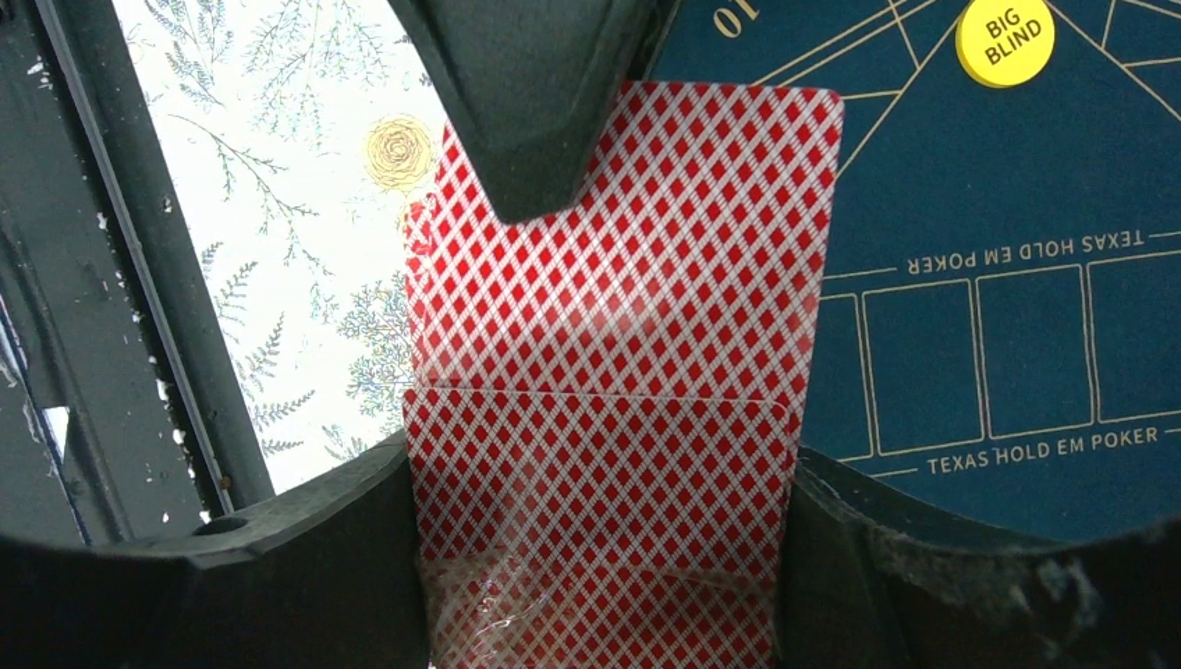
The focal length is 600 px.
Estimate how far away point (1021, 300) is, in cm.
32.3
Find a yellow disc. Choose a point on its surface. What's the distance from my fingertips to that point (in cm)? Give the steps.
Where the fingertips would meet: pixel (593, 415), depth: about 14.9 cm
Yellow disc: pixel (986, 45), depth: about 31.1 cm
Ahead = object depth - fingertip depth = 31.1 - 14.9 = 16.2 cm
Right of the fingertips: about 20.5 cm
Down from the fingertips: about -17.3 cm
Total distance = sqrt(ahead^2 + right^2 + down^2) = sqrt(16.2^2 + 20.5^2 + (-17.3)^2) = 31.3 cm
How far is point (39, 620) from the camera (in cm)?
3.9
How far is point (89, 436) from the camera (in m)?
0.307
